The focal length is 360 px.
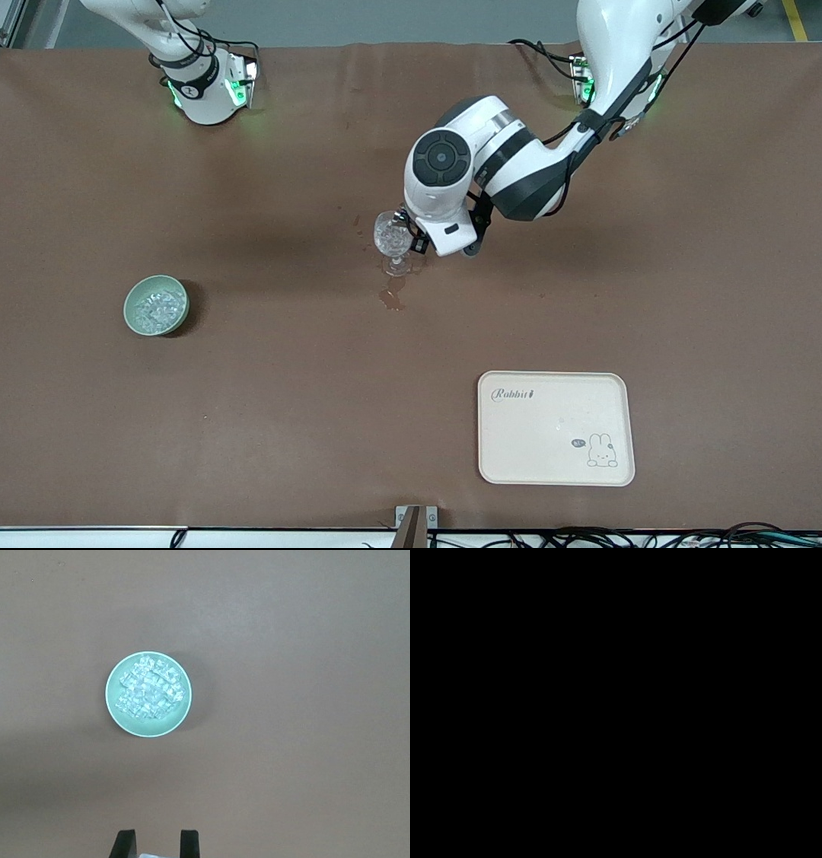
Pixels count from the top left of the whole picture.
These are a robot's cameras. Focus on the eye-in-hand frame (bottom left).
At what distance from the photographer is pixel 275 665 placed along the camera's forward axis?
2.054 ft

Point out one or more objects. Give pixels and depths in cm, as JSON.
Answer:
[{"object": "green bowl", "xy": [113, 707], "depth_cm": 57.7}]

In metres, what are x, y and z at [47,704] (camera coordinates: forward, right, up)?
(0.606, -0.270, -0.001)

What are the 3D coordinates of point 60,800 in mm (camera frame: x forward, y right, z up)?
(627, -259, -174)

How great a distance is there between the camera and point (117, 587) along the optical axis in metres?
0.592

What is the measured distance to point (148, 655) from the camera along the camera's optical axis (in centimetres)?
56.9

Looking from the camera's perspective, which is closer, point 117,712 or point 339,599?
point 117,712

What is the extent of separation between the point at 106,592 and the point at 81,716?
8.31 inches

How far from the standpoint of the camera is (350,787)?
0.663 meters

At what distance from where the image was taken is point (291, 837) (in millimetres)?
667

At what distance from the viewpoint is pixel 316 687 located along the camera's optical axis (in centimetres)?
63.6

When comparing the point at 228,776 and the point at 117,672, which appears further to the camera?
the point at 228,776

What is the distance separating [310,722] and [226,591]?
0.266 metres

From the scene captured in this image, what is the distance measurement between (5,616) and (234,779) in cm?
47.8

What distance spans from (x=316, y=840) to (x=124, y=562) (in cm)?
59.4

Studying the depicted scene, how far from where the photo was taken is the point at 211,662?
24.30 inches

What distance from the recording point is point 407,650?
63.9 cm
